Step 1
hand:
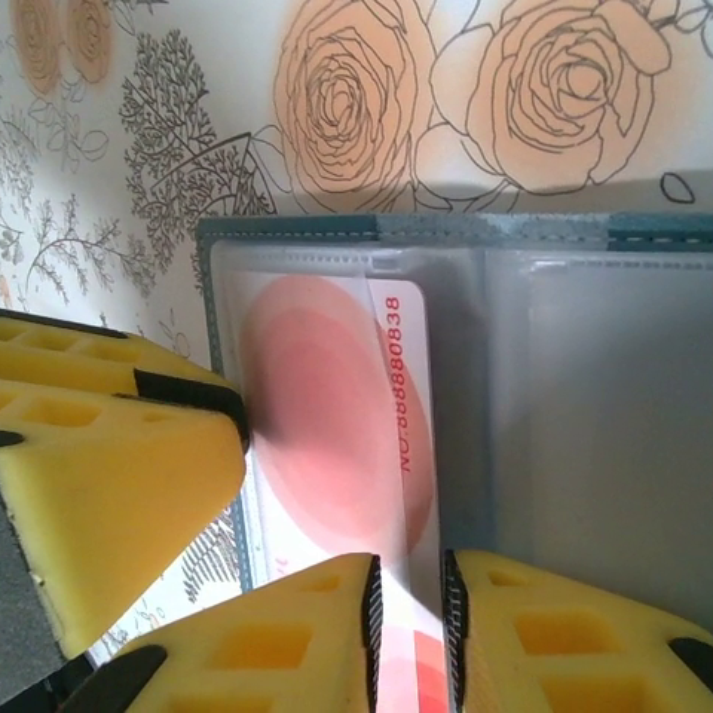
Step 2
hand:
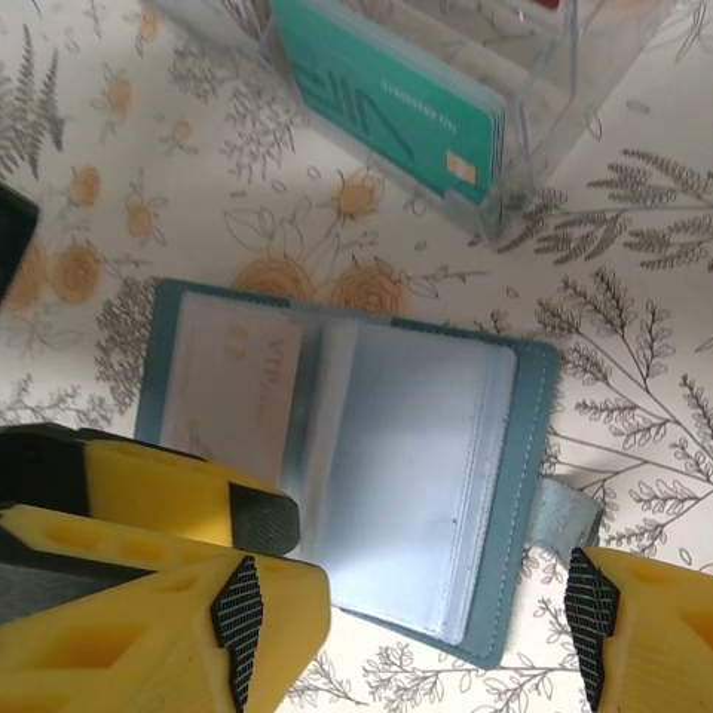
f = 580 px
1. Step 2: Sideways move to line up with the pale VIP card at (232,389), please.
left 2.5 inches
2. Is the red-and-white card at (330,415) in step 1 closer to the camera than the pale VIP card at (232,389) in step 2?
yes
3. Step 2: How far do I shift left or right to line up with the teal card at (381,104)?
left 0.3 inches
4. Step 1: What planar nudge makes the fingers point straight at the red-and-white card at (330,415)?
left 0.6 inches; up 0.8 inches
